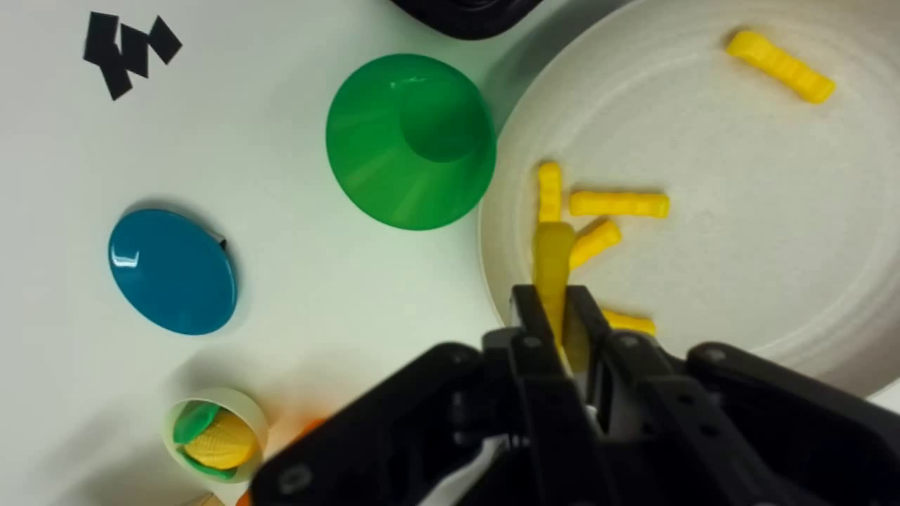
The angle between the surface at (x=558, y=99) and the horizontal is 47°.
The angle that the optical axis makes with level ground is 65°.
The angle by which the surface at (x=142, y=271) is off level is 3°.
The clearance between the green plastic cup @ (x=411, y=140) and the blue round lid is 141 mm.
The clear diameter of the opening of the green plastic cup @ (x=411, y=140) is 70 mm.
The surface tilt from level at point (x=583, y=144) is 5°.
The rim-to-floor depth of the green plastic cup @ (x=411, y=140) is 71 mm.
